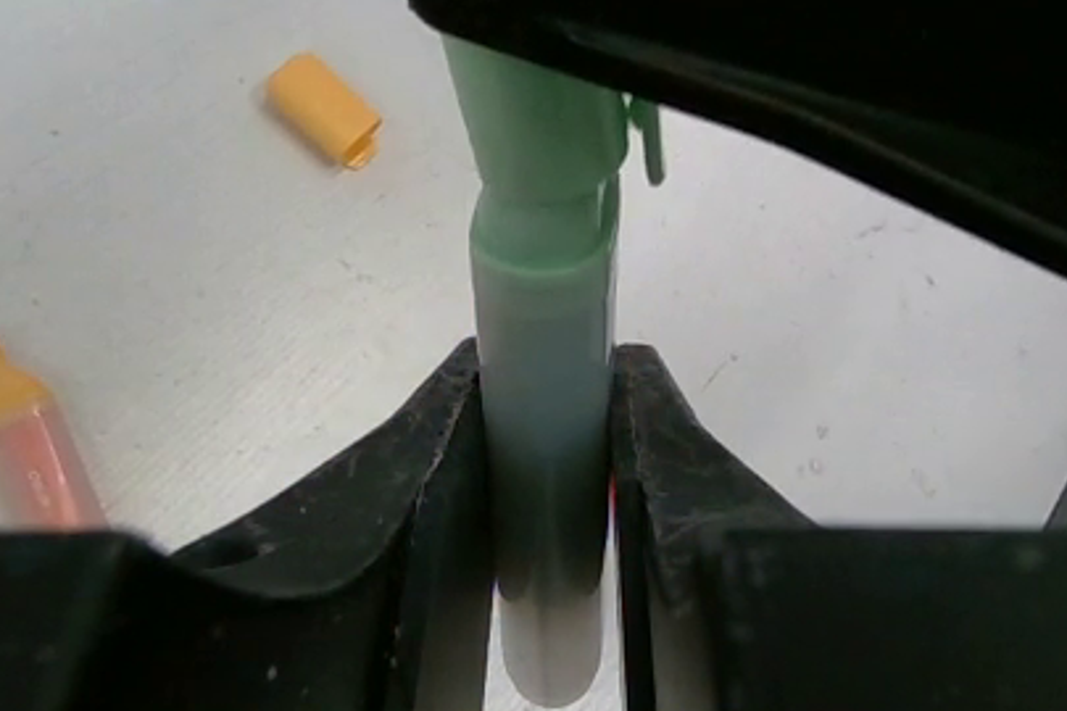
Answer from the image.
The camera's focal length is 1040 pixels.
Q: Work out how long the yellow cap near column 314, row 101 is.
(A) 4.6 centimetres
(B) 3.1 centimetres
A: (A) 4.6 centimetres
Q: Compute the norm of the vector from the yellow cap near column 314, row 101 to the orange highlighter near column 22, row 430.
(A) 10.0 centimetres
(B) 14.7 centimetres
(C) 21.5 centimetres
A: (B) 14.7 centimetres
Q: Please work out how wide the yellow cap near column 314, row 101 is.
A: 2.4 centimetres
Q: Now determine: the orange highlighter or the yellow cap near column 314, row 101, which is farther from the camera?
(A) the yellow cap
(B) the orange highlighter
A: (A) the yellow cap
